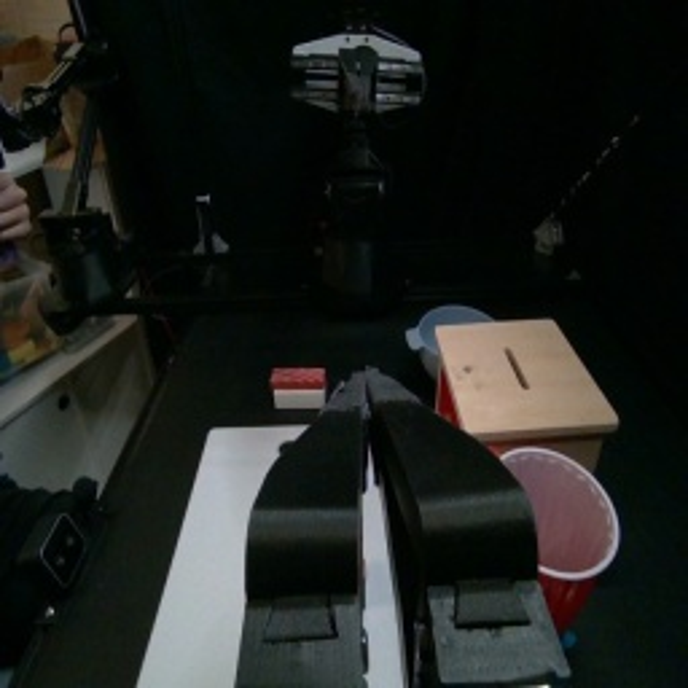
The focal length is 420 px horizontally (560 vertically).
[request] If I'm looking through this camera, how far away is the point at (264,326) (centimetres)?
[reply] Approx. 73.6 centimetres.
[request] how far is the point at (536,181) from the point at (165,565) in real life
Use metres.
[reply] Approx. 0.890 metres.
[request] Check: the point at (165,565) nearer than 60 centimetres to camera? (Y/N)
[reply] Y.
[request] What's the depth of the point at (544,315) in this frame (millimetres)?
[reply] Approx. 757 millimetres.
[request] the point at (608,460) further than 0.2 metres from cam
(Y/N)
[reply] Y.
